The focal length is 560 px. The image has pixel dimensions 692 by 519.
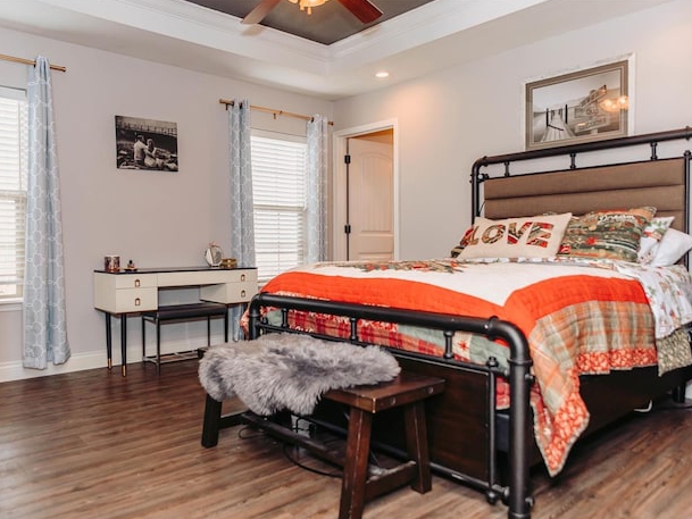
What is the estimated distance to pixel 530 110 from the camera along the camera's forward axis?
14.2 feet

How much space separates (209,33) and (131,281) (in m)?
2.00

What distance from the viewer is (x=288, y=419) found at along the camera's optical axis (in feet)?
9.35

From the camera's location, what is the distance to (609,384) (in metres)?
2.44

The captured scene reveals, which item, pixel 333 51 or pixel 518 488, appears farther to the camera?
pixel 333 51

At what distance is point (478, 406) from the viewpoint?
2014 millimetres

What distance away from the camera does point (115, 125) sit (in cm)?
449

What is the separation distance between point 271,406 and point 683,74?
3.30 metres

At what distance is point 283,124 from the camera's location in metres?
5.56

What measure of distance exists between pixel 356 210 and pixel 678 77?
129 inches

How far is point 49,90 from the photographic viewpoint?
159 inches

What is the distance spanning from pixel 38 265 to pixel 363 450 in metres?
3.09

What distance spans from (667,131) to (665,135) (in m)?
0.06

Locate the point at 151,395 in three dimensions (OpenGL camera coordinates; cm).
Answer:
(-124, -87, -356)

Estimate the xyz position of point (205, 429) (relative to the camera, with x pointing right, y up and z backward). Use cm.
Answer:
(-67, -81, -264)

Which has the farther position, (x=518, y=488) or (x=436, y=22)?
(x=436, y=22)

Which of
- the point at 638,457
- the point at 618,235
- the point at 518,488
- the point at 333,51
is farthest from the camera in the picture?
the point at 333,51

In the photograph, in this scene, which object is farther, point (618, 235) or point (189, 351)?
point (189, 351)

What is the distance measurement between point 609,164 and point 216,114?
3304mm

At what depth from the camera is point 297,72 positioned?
5.00 metres

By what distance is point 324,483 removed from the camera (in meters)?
2.25

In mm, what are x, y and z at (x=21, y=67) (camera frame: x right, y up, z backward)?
(-2342, 1384, -4017)

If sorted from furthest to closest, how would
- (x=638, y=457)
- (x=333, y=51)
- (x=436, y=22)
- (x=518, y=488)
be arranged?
1. (x=333, y=51)
2. (x=436, y=22)
3. (x=638, y=457)
4. (x=518, y=488)
